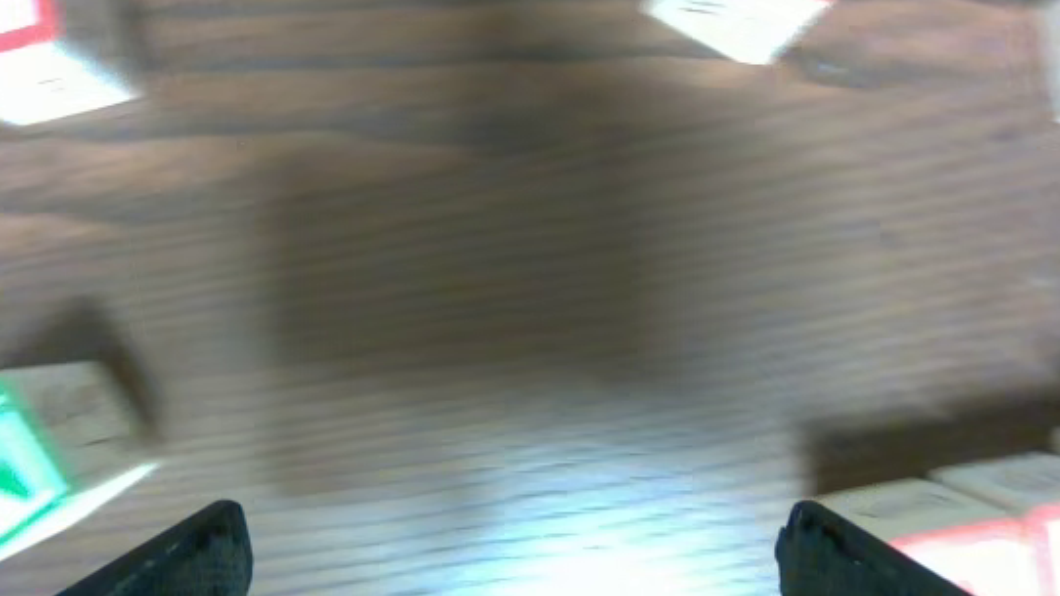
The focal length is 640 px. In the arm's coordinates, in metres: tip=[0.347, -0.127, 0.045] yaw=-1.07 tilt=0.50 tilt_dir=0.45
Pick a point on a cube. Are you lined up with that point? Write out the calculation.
Cube: pixel (2, 468)
Going straight down, the gripper lands at: (498, 469)
Offset right in the image ≈ -0.094 m
Offset up in the image ≈ 0.006 m
Image right, in the arm's axes = (cos(yaw), sin(yaw)) = (cos(-1.07), sin(-1.07)) = (0.480, -0.877)
Image up, in the arm's axes = (-sin(yaw), cos(yaw)) = (0.877, 0.480)
Move = offset right × image right + offset up × image up = -0.094 × (0.480, -0.877) + 0.006 × (0.877, 0.480) = (-0.040, 0.085) m
Target = tip + move = (0.347, -0.127) + (-0.040, 0.085) = (0.307, -0.042) m
Distance to move = √((-0.040)² + 0.085²) = 0.094 m
Lined up (within 0.02 m)? 0.094 ≥ 0.02, so no
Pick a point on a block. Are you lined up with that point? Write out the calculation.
Block: pixel (742, 4)
Going straight down, the gripper lands at: (498, 469)
Offset right in the image ≈ 0.049 m
Offset up in the image ≈ 0.101 m
Image right, in the arm's axes = (cos(yaw), sin(yaw)) = (cos(-1.07), sin(-1.07)) = (0.480, -0.877)
Image up, in the arm's axes = (-sin(yaw), cos(yaw)) = (0.877, 0.480)
Move = offset right × image right + offset up × image up = 0.049 × (0.480, -0.877) + 0.101 × (0.877, 0.480) = (0.112, 0.006) m
Target = tip + move = (0.347, -0.127) + (0.112, 0.006) = (0.459, -0.121) m
Distance to move = √(0.112² + 0.006²) = 0.112 m
Lined up (within 0.02 m)? 0.112 ≥ 0.02, so no
